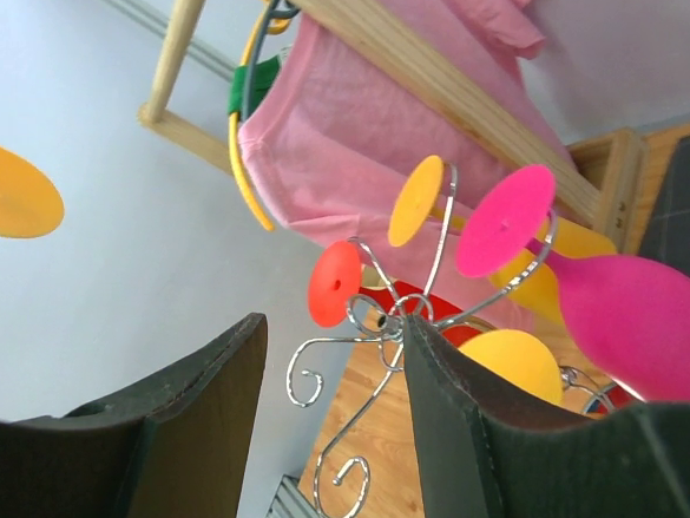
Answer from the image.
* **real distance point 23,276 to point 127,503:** 907 millimeters.
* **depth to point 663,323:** 256 millimeters.
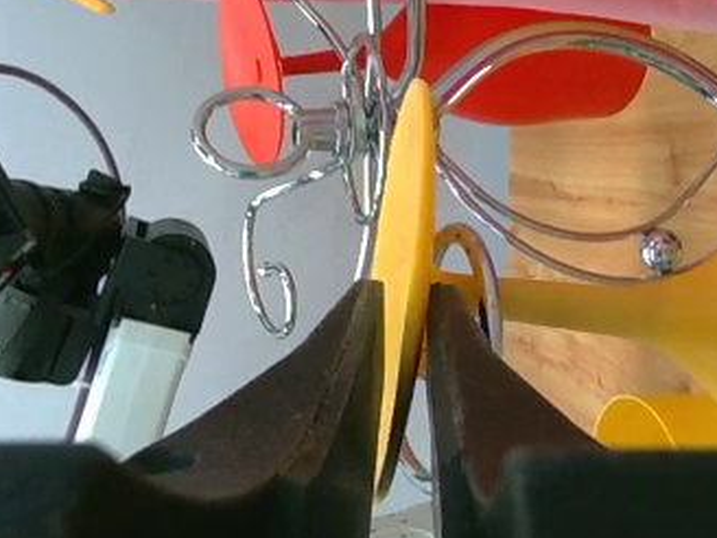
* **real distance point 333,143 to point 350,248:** 736 millimeters.
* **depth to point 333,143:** 247 millimeters.
